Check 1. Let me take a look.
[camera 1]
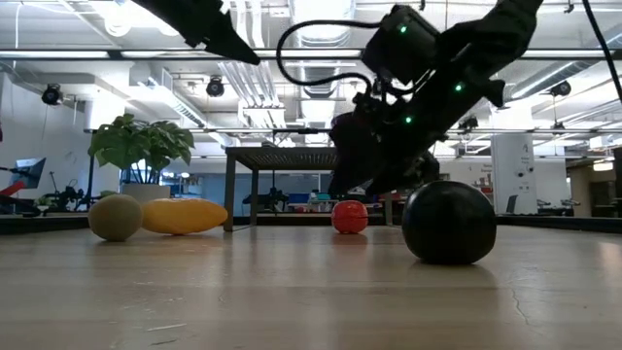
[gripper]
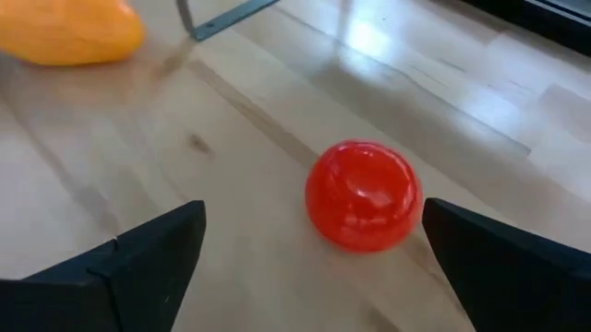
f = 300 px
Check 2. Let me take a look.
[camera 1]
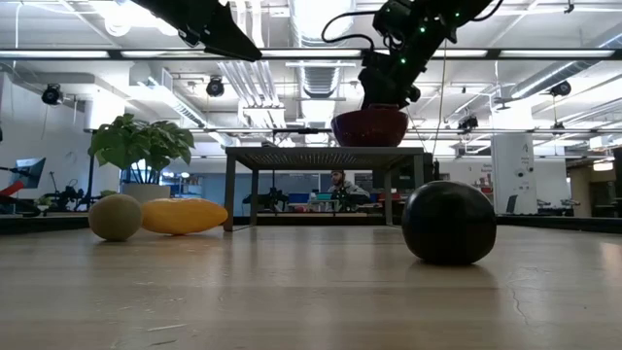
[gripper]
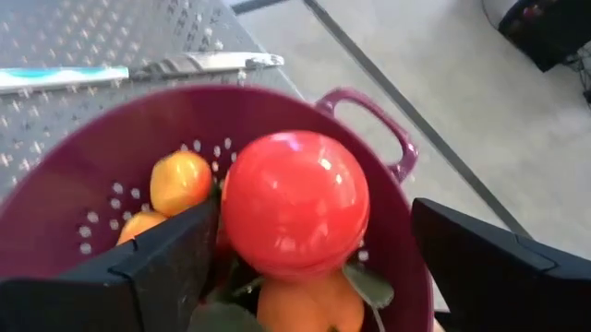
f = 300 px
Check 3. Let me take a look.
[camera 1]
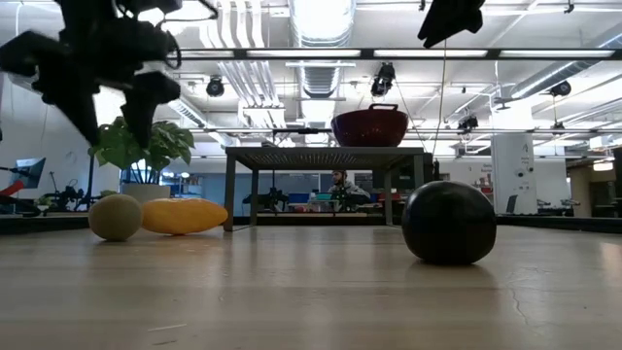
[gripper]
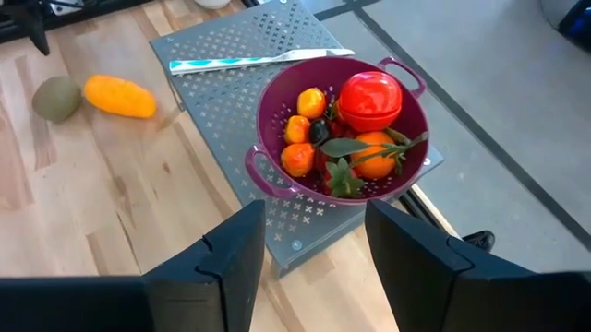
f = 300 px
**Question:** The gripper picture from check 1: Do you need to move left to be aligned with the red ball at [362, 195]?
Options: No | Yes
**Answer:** No

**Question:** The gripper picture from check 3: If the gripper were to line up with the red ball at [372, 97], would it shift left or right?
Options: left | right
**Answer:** right

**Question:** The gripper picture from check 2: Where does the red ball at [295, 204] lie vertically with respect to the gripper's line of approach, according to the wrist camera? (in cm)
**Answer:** up by 1.1 cm

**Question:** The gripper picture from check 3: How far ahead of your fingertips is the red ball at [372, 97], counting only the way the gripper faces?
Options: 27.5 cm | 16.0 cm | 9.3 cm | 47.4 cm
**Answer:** 16.0 cm

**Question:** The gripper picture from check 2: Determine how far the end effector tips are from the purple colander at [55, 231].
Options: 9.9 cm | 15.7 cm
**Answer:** 9.9 cm

